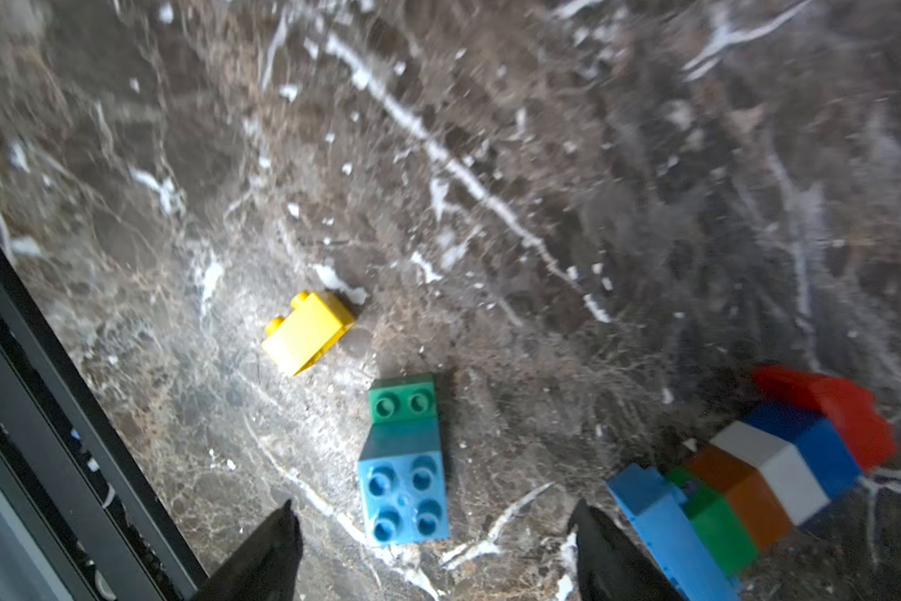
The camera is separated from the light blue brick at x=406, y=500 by 14.2 cm.
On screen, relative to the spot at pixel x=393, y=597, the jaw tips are higher.
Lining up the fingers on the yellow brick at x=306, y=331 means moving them 5.6 cm left and 0.5 cm up.
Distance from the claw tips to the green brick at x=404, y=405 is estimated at 8.4 cm.
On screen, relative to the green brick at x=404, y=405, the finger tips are lower.
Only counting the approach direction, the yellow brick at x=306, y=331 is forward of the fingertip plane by 8.0 cm.
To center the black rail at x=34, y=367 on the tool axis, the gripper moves 20.7 cm left and 2.5 cm down.
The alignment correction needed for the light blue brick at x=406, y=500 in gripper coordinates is 1.1 cm left and 3.6 cm down.
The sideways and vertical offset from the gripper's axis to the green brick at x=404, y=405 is 1.5 cm left and 3.1 cm down.
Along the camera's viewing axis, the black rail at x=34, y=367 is 19.4 cm out.
